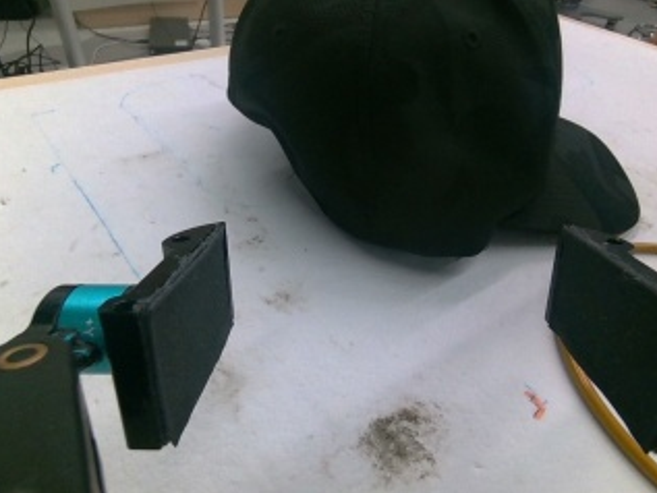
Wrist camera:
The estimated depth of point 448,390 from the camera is seven inches.
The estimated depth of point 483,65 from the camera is seven inches.
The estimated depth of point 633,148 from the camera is fourteen inches.
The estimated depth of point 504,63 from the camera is seven inches.
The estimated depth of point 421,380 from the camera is seven inches.
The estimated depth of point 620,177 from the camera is eleven inches.
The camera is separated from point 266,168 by eleven inches.
